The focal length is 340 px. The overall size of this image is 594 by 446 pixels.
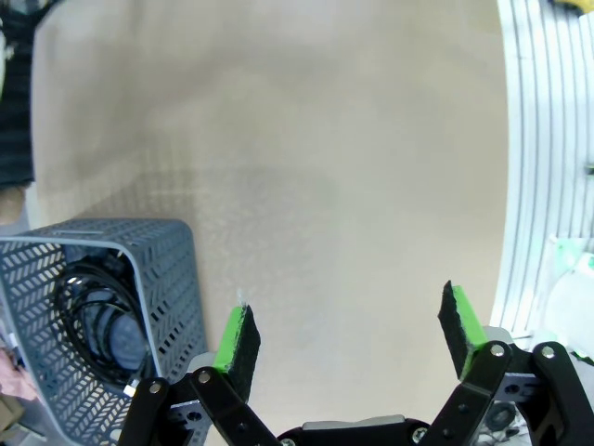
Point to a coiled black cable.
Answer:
(93, 307)

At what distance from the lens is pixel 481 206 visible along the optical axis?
0.32 metres

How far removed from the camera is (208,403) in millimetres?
81

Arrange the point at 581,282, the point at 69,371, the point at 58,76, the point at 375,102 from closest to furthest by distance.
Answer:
the point at 375,102
the point at 58,76
the point at 69,371
the point at 581,282

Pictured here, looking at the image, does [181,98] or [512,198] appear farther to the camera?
[512,198]

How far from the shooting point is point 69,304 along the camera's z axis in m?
0.38

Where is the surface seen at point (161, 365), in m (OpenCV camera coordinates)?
(-0.120, 0.120, 0.263)

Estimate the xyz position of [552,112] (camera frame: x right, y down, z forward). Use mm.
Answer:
(404, -183, 403)

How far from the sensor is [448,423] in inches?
2.47

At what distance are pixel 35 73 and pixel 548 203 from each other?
0.80 m

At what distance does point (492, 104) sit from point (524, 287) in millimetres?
345

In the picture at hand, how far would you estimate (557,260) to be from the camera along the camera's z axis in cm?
45.1

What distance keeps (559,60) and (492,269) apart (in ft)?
1.25

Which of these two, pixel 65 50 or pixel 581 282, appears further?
pixel 581 282

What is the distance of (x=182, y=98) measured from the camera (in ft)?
1.06

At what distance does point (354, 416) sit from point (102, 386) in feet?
1.28

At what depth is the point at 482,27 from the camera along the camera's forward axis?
27.3cm

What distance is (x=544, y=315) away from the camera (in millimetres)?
474
